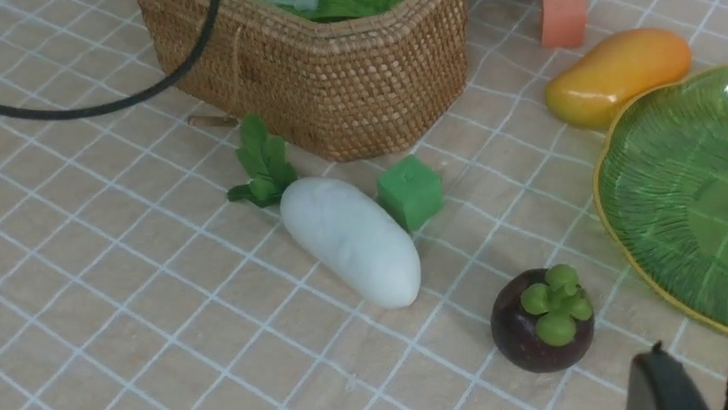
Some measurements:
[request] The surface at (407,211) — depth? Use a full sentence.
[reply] In camera coordinates, the surface at (407,211) has a depth of 54.5 cm.
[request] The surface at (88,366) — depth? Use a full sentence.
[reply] In camera coordinates, the surface at (88,366) has a depth of 52.4 cm.
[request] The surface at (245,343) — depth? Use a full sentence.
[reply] In camera coordinates, the surface at (245,343) has a depth of 52.1 cm.
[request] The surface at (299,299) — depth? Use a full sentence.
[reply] In camera coordinates, the surface at (299,299) has a depth of 53.9 cm.
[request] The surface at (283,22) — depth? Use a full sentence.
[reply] In camera coordinates, the surface at (283,22) has a depth of 53.4 cm.
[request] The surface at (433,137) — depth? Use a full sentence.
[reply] In camera coordinates, the surface at (433,137) has a depth of 62.5 cm.
